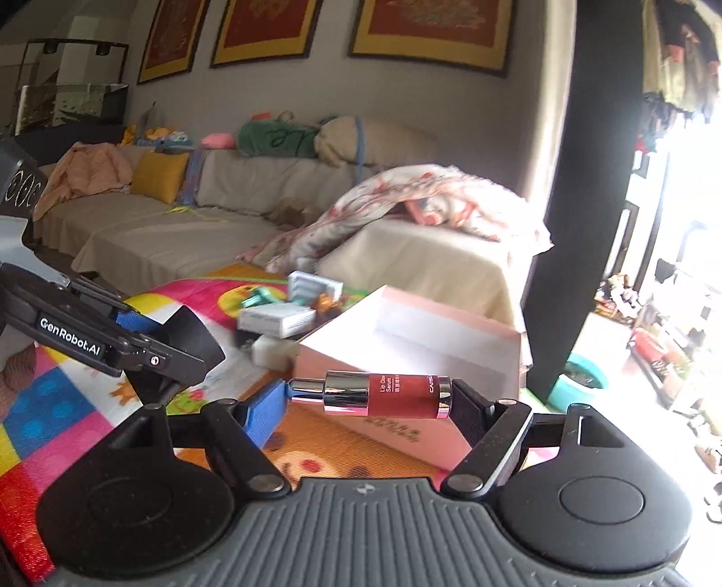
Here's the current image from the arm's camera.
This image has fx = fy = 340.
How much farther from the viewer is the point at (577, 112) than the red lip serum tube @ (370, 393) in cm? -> Roughly 60.0 centimeters.
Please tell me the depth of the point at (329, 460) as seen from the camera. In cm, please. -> Roughly 25.5 centimeters.
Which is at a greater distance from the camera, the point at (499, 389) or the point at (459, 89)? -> The point at (459, 89).
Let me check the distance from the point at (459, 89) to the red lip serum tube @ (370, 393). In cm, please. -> Roughly 137.4 centimeters.
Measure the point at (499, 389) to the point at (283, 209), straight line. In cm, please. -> Roughly 97.8 centimeters.
